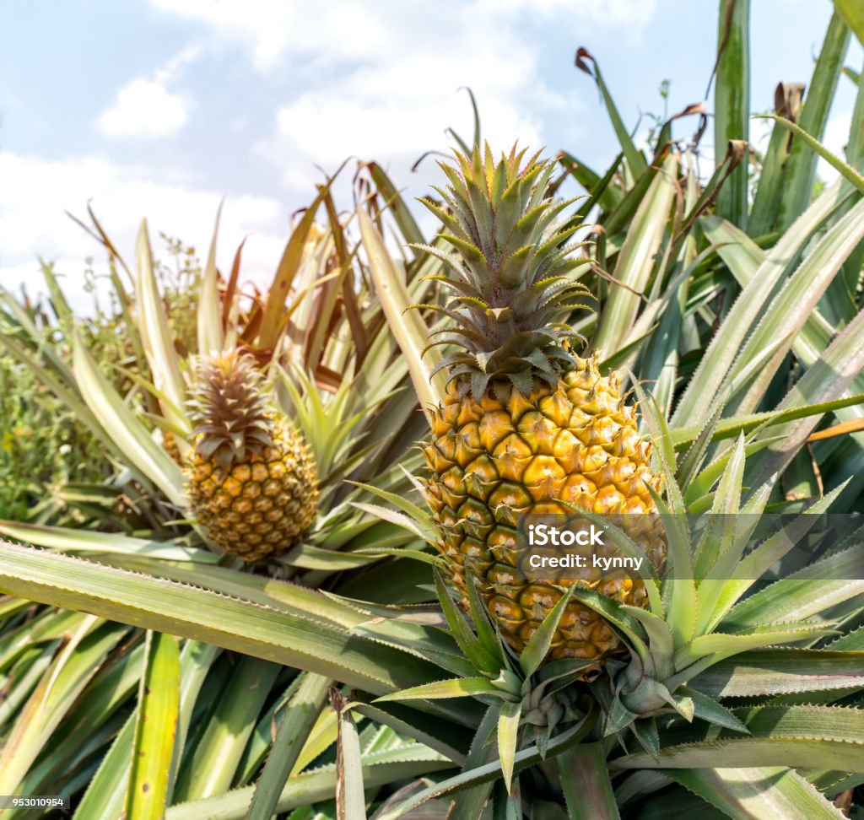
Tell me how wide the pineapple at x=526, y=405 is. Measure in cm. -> 10.7 cm
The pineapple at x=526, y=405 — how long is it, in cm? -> 29.1 cm
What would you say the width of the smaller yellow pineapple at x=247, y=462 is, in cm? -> 11.5 cm
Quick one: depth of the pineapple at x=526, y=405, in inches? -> 16.9 in
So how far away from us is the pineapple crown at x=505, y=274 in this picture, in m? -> 0.433 m
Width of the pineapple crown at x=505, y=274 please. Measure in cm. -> 9.1 cm
